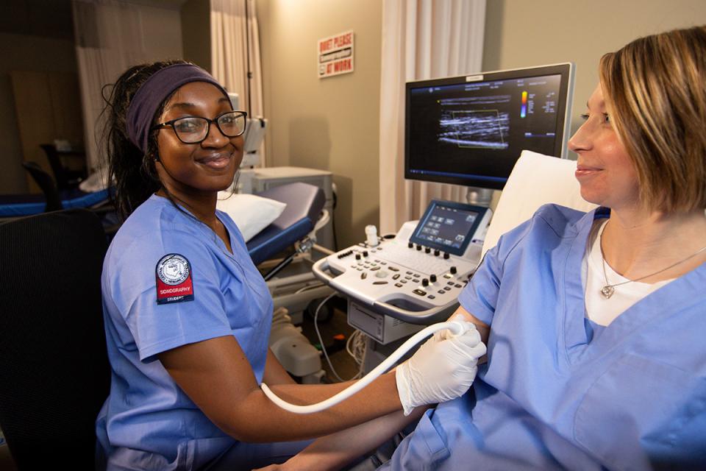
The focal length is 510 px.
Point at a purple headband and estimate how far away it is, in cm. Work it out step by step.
Location: (158, 96)
Endpoints: (127, 129), (196, 65)
Size in the image = sqrt((196 - 127)^2 + (129 - 65)^2) = 94 px
Physical size ≈ 13.8 cm
Distance from the camera = focal length * physical size / size in the image = 510 * 13.8 / 94 = 74.9 cm
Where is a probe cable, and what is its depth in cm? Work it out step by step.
Location: (372, 374)
Endpoints: (285, 409), (465, 322)
Size in the image = sqrt((465 - 285)^2 + (409 - 322)^2) = 200 px
Physical size ≈ 24.9 cm
Distance from the camera = focal length * physical size / size in the image = 510 * 24.9 / 200 = 63.5 cm
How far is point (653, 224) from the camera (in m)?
0.64
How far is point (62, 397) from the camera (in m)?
0.67
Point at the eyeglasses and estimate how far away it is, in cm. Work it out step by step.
Location: (204, 126)
Endpoints: (151, 129), (245, 122)
Size in the image = sqrt((245 - 151)^2 + (129 - 122)^2) = 94 px
Physical size ≈ 14.1 cm
Distance from the camera = focal length * physical size / size in the image = 510 * 14.1 / 94 = 76.5 cm
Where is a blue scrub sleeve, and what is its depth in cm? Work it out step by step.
Location: (168, 315)
Endpoints: (140, 238), (192, 341)
Size in the image = sqrt((192 - 140)^2 + (341 - 238)^2) = 115 px
Physical size ≈ 15.1 cm
Distance from the camera = focal length * physical size / size in the image = 510 * 15.1 / 115 = 67.0 cm
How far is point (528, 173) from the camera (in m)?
1.02
